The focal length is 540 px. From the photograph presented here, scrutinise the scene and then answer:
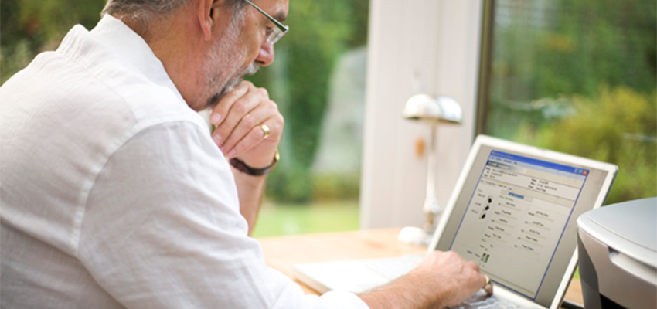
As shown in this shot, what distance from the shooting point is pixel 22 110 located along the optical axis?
2.19 feet

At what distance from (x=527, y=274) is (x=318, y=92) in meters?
1.19

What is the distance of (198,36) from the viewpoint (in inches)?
31.5

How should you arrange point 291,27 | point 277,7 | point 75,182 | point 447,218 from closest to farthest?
point 75,182 → point 277,7 → point 447,218 → point 291,27

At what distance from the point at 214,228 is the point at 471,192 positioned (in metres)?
0.70

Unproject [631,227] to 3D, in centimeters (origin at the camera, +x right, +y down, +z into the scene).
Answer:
(38, 9, 67)

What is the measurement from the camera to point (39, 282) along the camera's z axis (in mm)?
630

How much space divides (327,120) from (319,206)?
335 mm

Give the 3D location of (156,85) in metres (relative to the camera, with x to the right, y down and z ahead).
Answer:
(-0.21, -0.09, 0.67)

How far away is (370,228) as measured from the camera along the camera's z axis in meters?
2.05

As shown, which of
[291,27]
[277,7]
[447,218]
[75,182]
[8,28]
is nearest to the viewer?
[75,182]

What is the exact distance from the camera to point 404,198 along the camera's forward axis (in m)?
2.06

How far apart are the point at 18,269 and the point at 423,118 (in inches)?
47.4

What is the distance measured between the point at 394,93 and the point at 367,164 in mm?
283

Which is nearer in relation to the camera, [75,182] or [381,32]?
[75,182]

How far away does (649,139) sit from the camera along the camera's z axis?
146 centimetres

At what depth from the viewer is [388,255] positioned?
1.42 meters

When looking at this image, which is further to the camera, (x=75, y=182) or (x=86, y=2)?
(x=86, y=2)

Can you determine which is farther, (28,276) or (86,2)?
(86,2)

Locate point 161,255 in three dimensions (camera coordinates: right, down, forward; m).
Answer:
(-0.18, 0.11, 0.59)

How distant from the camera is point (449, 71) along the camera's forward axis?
198 cm

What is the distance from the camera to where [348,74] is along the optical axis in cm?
205

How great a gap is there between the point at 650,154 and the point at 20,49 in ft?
5.85
